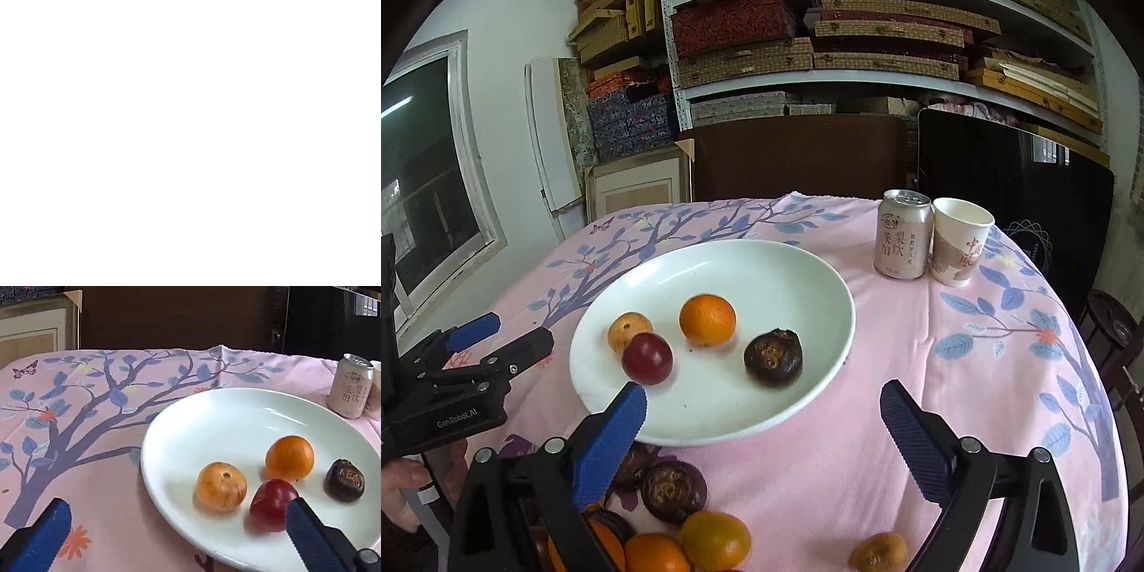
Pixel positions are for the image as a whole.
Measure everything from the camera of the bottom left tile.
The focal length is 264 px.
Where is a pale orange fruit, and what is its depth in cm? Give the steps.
Position in the image: (221, 486)
Endpoints: (196, 482), (246, 495)
Size in pixels = √((246 - 196)² + (495 - 482)²) = 52 px
True size ≈ 4.1 cm
Depth = focal length · true size / size in pixels = 264 · 4.1 / 52 = 20.8 cm
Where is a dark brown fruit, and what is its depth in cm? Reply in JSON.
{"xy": [344, 480], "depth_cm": 20.9}
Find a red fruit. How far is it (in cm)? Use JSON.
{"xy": [271, 504], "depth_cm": 17.6}
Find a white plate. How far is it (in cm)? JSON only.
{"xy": [246, 420], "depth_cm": 31.6}
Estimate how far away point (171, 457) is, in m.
0.252
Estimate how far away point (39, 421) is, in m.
0.316
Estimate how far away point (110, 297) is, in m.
0.972
